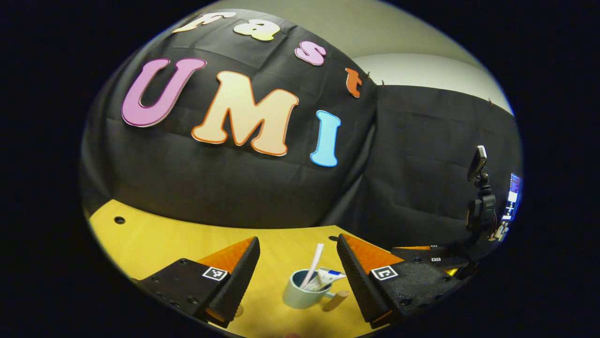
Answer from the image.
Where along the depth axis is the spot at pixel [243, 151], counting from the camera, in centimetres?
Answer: ~49.0 centimetres
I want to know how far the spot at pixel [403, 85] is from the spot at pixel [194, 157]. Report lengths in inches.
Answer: ~50.9 inches
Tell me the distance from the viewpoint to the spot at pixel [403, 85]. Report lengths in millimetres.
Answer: ~689 millimetres
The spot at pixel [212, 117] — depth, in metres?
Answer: ~0.402 metres
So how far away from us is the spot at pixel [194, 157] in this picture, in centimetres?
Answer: ~39.6 centimetres
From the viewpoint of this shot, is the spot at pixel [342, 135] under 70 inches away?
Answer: Yep
